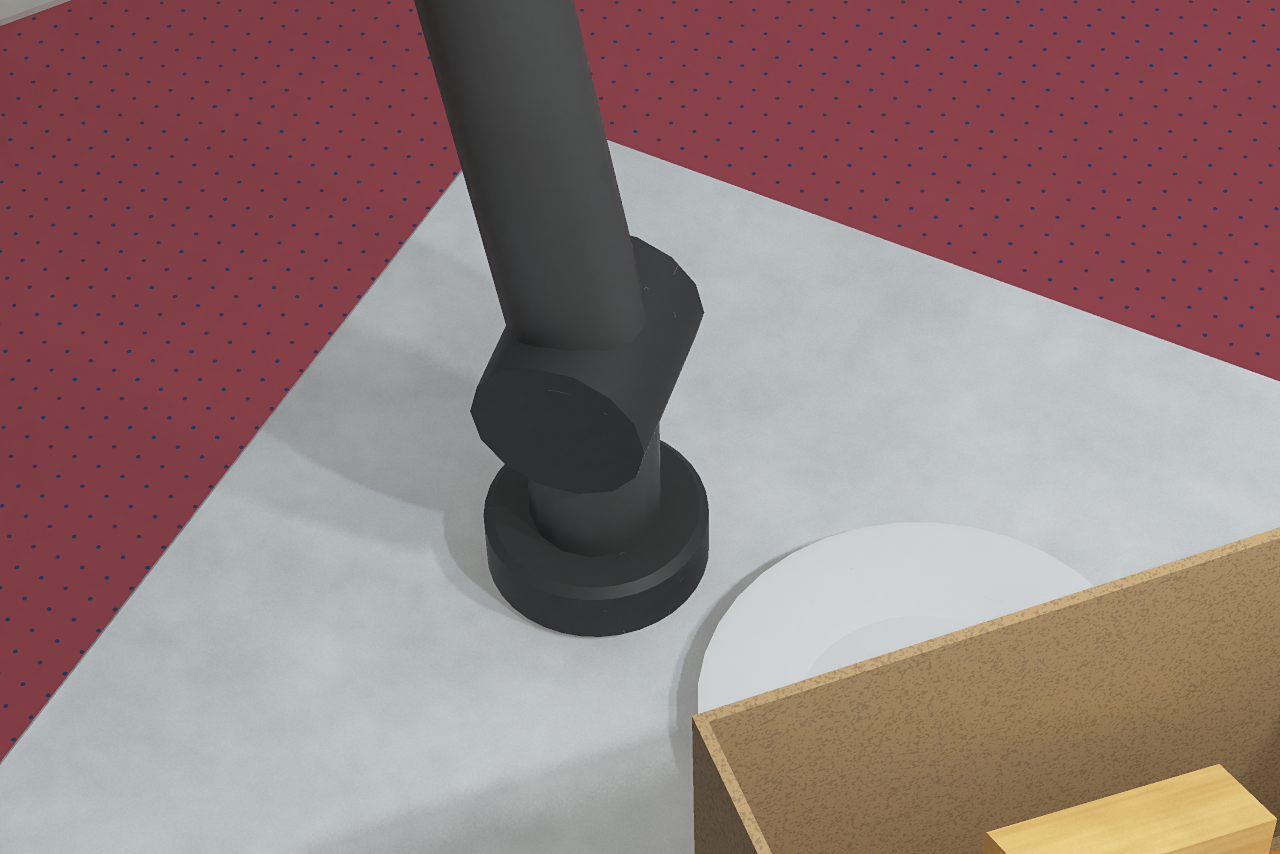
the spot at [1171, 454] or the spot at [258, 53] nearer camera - The spot at [1171, 454].
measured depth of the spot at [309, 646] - 5 ft.
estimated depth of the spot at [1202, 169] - 10 ft.
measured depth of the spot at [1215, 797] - 4 ft.
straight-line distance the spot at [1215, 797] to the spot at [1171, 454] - 1 ft.
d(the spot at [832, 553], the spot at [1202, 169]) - 5 ft.
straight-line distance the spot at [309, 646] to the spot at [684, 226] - 1 ft.
